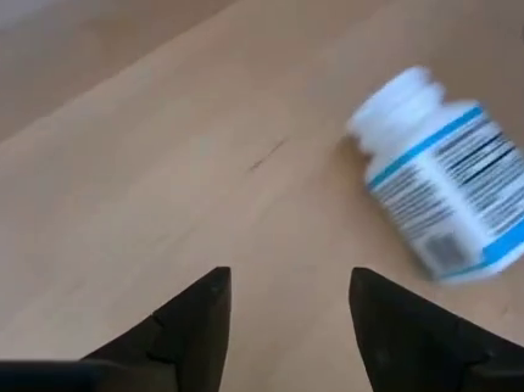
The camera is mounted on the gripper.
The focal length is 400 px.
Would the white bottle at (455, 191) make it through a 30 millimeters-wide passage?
No.
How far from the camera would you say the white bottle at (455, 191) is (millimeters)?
143 millimeters, roughly.
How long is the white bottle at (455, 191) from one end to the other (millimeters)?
I make the white bottle at (455, 191) about 82 millimeters.
